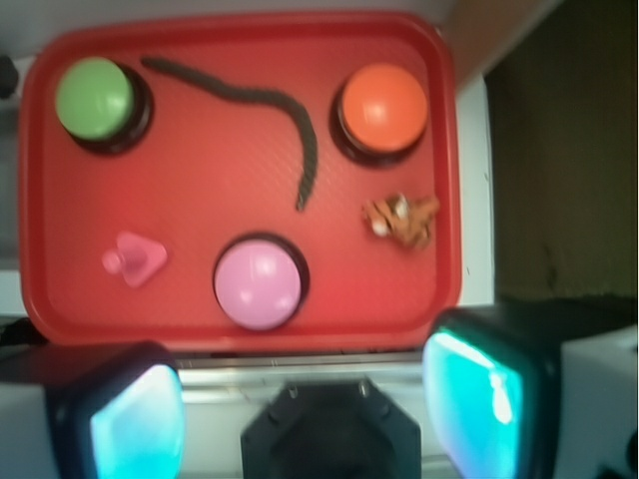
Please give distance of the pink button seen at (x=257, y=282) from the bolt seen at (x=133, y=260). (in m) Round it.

Around 0.11 meters, point to point.

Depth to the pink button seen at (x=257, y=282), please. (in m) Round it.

0.26 meters or so.

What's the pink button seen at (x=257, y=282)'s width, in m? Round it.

Somewhere near 0.07 meters.

